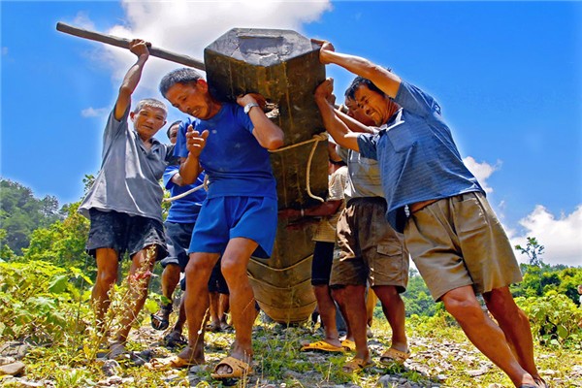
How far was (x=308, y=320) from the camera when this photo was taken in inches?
274

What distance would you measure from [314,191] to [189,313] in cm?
183

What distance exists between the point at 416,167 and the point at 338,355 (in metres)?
2.26

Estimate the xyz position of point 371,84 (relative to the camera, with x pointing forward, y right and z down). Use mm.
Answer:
(3596, 563, -758)

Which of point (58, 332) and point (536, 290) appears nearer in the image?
point (58, 332)

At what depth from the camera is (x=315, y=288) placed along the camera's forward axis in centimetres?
511

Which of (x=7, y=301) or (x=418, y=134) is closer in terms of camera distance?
(x=418, y=134)

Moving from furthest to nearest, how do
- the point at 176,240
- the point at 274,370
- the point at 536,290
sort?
the point at 536,290, the point at 176,240, the point at 274,370

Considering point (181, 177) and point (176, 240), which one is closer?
point (181, 177)

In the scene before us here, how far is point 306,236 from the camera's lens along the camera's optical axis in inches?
206

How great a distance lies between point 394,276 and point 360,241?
1.32 feet

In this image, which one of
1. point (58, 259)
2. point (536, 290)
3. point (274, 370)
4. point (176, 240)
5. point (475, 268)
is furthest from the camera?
point (58, 259)

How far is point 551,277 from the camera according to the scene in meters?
19.9

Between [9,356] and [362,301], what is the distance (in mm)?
2622

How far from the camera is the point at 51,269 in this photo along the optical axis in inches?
172

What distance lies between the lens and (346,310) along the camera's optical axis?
4273 millimetres

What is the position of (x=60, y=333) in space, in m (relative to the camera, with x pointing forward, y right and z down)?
(3.73, -1.66, 1.00)

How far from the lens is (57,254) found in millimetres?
30391

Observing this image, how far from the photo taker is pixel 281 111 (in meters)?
4.00

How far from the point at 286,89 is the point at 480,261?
1.80 meters

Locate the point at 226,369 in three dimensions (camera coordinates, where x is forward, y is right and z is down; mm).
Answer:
(3121, -389, 1056)

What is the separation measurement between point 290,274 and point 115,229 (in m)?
1.92

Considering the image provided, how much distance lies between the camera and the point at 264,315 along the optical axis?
298 inches
